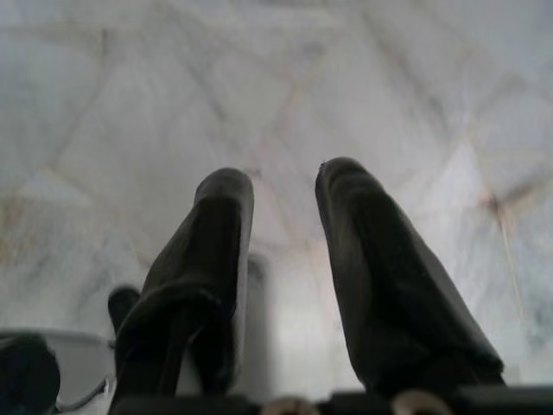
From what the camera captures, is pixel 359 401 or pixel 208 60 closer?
pixel 359 401

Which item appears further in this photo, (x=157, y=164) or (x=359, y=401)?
(x=157, y=164)

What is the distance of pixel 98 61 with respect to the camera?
0.66 metres

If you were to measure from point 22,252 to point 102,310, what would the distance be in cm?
18.7

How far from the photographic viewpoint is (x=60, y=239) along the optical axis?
64.8cm

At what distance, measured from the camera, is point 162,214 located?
64.3 cm

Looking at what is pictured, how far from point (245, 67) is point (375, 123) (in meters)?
0.26

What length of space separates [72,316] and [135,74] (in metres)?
0.47

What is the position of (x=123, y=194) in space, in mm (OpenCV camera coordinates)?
(-281, -15, 645)

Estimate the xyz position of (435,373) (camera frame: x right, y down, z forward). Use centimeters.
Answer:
(3.9, 4.1, 8.4)

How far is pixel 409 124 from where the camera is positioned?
638 millimetres

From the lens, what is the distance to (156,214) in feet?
2.11

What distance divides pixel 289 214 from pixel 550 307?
1.685 feet

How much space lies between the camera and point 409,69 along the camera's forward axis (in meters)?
0.64

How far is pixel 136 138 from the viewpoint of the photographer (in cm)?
64.7

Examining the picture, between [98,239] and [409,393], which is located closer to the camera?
[409,393]

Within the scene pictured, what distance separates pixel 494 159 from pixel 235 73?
0.50m

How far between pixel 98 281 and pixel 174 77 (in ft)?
1.32

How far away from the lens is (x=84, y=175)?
64.8cm

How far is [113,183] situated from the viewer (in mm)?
646

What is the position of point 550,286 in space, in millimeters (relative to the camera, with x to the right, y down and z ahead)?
(509, 154, 646)
